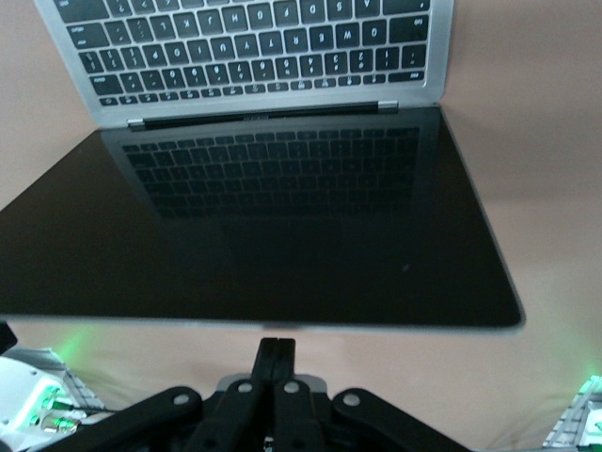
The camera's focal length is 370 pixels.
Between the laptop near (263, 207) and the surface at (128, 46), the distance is 18.8 cm.
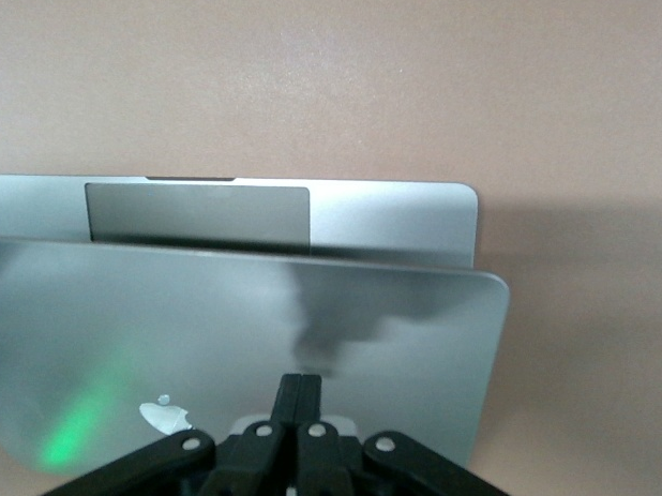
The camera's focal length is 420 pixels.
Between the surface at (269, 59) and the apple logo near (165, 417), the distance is 19.4 cm.
